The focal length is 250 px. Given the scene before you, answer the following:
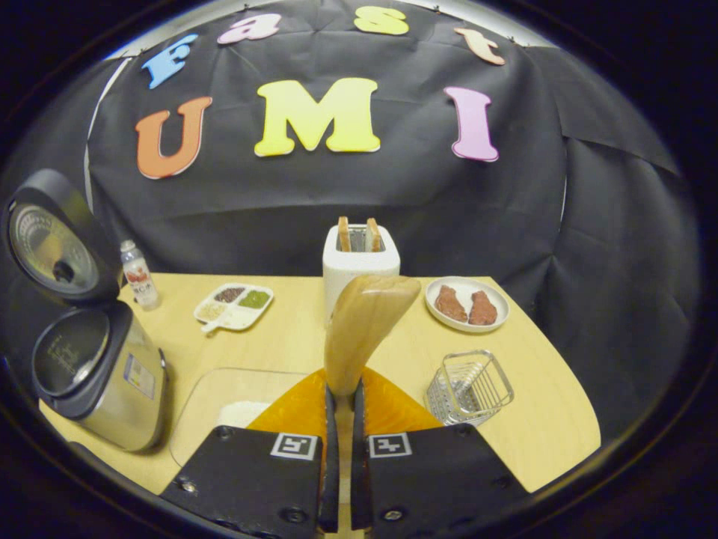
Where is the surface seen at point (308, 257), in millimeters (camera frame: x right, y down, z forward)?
(-149, -42, 700)

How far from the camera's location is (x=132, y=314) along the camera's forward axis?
0.220m

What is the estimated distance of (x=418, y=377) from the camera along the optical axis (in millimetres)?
331

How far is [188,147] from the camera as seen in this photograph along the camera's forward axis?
51.1cm

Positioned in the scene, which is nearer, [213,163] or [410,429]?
[410,429]

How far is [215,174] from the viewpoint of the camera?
57.0cm

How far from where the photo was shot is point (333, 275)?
14.14 inches

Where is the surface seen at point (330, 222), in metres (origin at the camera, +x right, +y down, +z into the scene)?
(-0.078, -0.151, 0.666)

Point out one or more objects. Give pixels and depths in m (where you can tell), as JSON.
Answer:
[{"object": "clear tray", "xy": [221, 400]}, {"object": "wire chopstick holder", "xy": [469, 388]}, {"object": "rice cooker", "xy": [101, 374]}, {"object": "wooden spoon", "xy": [366, 322], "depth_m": 0.087}, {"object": "plate", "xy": [467, 303], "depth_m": 0.510}, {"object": "small bottle", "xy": [140, 275], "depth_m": 0.380}]

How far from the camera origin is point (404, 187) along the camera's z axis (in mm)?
645

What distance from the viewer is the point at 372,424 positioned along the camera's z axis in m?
0.079

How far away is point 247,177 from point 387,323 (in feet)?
2.235

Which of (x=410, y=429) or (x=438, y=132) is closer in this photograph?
(x=410, y=429)

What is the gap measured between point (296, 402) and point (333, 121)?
720mm

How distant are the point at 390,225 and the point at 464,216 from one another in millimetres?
249

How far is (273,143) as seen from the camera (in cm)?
56.5

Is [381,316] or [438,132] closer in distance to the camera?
[381,316]

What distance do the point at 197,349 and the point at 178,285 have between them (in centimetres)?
32.7
